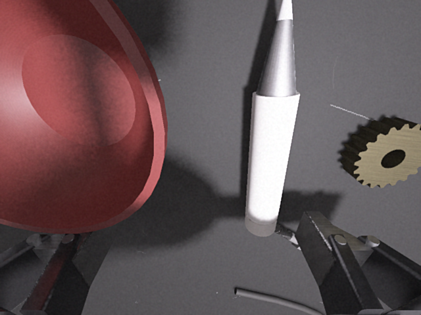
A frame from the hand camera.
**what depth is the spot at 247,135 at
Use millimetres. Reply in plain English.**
The spot at 247,135 sits about 92 mm away.

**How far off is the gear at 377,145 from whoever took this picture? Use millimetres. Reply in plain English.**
Roughly 82 mm from the viewpoint.

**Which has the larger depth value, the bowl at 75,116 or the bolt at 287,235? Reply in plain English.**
The bolt.

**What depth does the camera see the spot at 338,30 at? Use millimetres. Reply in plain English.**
70 mm or so.

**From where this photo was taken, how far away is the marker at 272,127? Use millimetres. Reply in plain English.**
71 mm, roughly.

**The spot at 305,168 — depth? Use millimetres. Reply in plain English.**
101 mm.

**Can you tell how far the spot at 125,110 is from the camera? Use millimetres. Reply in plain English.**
82 mm, roughly.

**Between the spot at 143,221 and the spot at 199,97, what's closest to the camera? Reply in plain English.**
The spot at 199,97.

